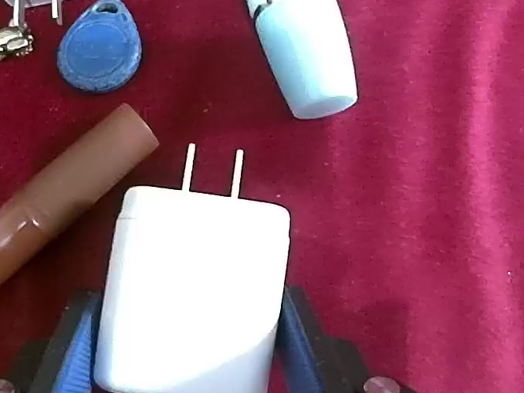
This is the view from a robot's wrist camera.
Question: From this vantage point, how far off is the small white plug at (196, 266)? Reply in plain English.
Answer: The small white plug at (196, 266) is at a depth of 10.2 cm.

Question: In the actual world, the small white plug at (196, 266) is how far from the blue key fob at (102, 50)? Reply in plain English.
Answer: The real-world distance between the small white plug at (196, 266) and the blue key fob at (102, 50) is approximately 7.5 cm.

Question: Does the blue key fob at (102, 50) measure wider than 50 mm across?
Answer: nope

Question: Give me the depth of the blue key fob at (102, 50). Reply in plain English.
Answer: Measured from the camera, the blue key fob at (102, 50) is 14.1 cm away.

